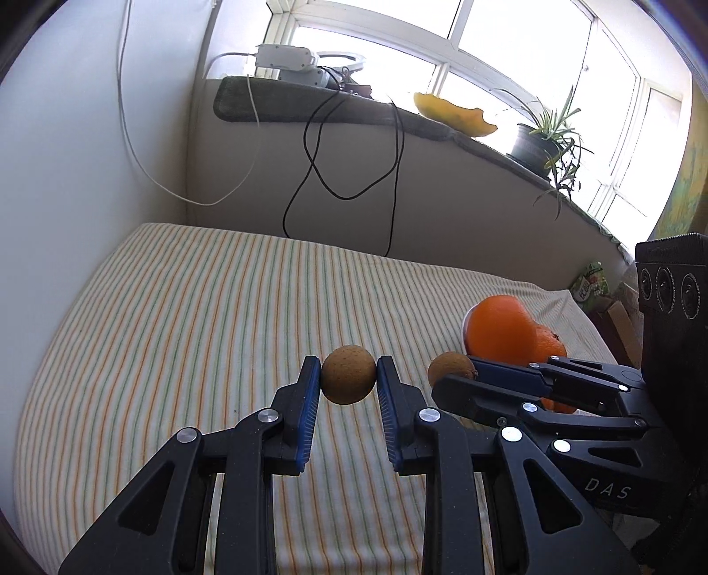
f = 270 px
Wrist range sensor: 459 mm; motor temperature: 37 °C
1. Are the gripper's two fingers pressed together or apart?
The two fingers are apart, with a gap between them.
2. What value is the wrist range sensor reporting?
The wrist range sensor is reporting 459 mm.
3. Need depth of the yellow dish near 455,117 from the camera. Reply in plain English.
Maybe 404 mm.
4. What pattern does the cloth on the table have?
Thin coloured stripes on a pale background
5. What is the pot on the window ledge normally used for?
It is used for holding and growing a plant.
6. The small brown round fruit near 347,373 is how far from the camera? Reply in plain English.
106 mm from the camera.
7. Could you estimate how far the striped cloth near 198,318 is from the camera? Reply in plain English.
The depth is 203 mm.
